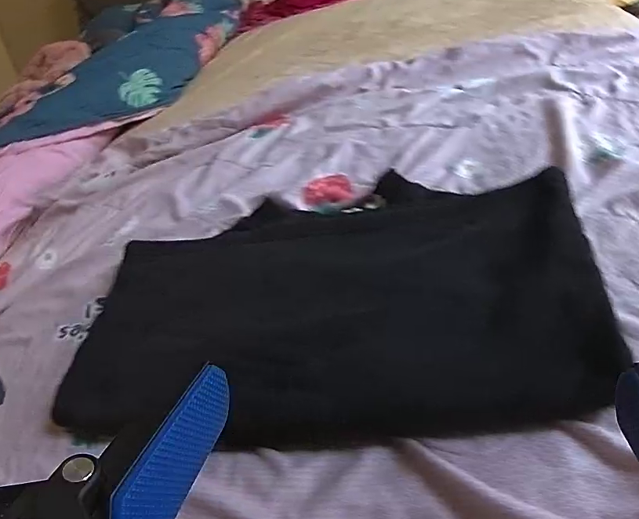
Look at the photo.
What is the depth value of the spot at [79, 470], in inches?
The camera is 3 in from the spot at [79, 470].
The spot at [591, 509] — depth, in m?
The spot at [591, 509] sits about 0.19 m away.
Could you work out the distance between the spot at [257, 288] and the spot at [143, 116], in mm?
Roughly 877 mm.
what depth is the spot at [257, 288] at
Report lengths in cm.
38 cm or so.
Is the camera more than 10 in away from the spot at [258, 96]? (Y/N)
Y
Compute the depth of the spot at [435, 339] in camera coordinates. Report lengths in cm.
The depth is 28 cm.
